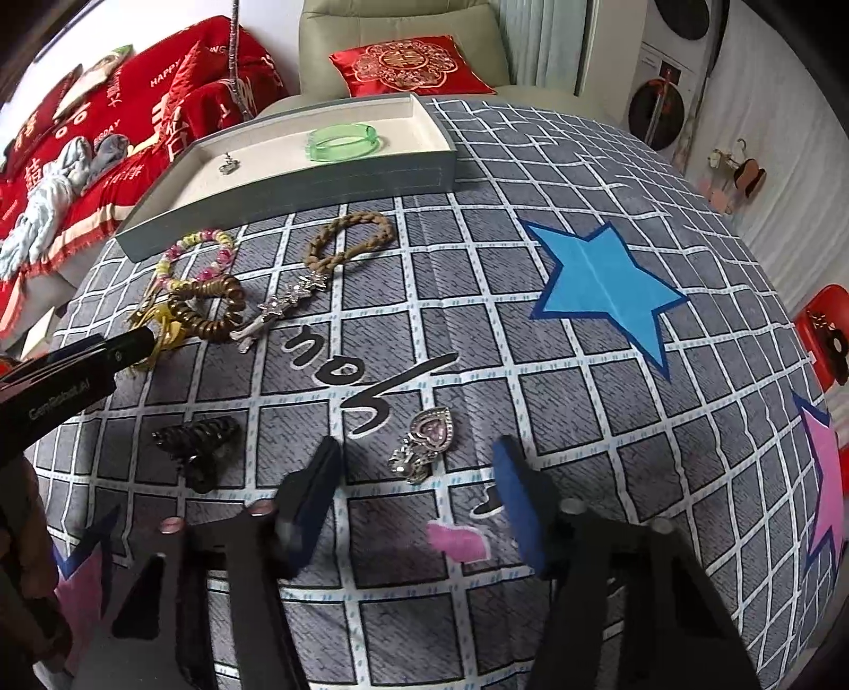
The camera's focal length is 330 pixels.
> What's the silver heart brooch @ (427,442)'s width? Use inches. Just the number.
0.6
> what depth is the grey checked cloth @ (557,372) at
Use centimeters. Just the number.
14.3
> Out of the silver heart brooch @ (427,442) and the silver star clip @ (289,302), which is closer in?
silver heart brooch
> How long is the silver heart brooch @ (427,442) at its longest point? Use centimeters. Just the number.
3.4
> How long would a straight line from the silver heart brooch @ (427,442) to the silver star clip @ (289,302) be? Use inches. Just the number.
3.9
